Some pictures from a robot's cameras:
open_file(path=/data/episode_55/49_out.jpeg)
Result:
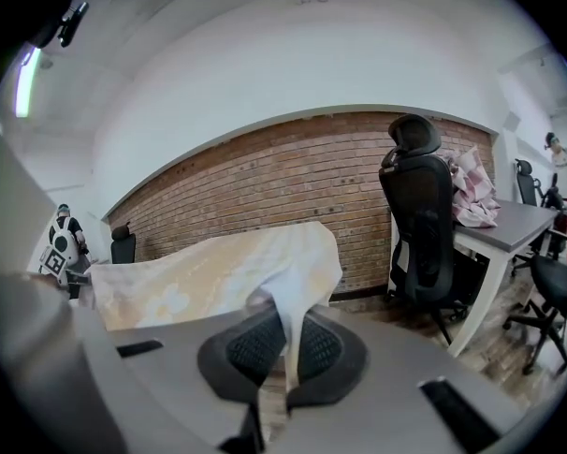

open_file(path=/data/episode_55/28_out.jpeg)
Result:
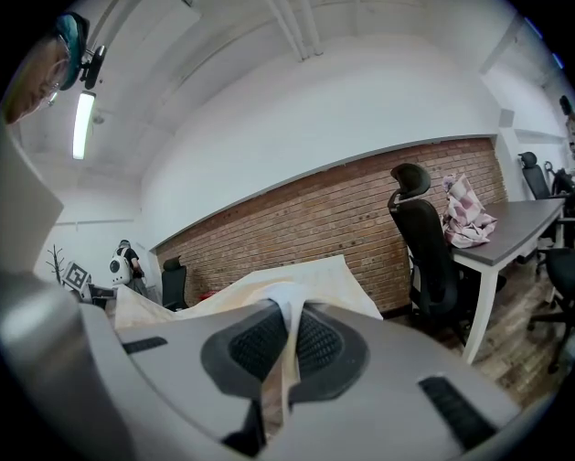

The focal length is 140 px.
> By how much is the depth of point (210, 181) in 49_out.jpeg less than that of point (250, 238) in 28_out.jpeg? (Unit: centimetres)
39.3
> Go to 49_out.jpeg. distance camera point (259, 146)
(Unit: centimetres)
91.9
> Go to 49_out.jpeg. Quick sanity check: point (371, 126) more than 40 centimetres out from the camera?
yes
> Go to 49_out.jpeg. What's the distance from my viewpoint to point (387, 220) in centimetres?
86.8
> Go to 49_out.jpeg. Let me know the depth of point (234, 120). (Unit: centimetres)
77.8
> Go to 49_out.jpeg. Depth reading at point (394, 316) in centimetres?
80.8
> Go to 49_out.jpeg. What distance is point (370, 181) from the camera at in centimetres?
83.4
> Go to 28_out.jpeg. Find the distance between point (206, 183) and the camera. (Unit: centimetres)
145.6
